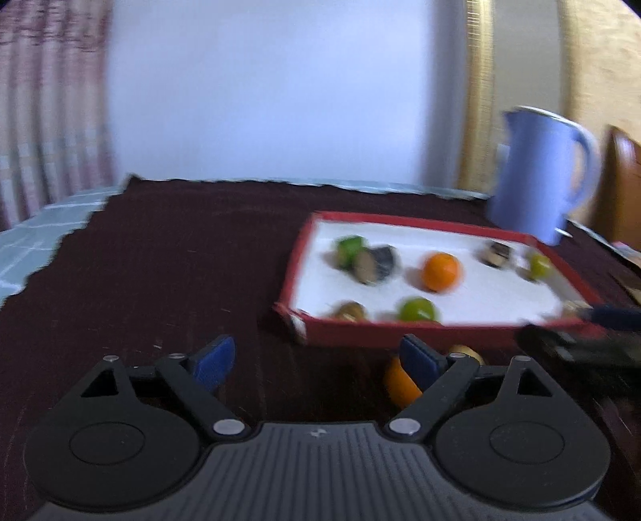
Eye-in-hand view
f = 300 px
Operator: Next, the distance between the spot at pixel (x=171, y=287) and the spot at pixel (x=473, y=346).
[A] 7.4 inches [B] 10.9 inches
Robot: [B] 10.9 inches
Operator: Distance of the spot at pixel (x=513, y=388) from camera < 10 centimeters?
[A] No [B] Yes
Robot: [B] Yes
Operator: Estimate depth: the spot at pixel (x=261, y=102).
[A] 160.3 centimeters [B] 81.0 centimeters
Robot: [B] 81.0 centimeters
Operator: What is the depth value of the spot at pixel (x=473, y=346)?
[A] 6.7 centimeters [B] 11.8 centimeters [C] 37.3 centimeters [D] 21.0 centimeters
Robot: [D] 21.0 centimeters
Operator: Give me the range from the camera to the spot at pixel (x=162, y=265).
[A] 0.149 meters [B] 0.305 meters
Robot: [B] 0.305 meters
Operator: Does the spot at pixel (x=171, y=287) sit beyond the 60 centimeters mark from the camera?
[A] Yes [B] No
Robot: [B] No
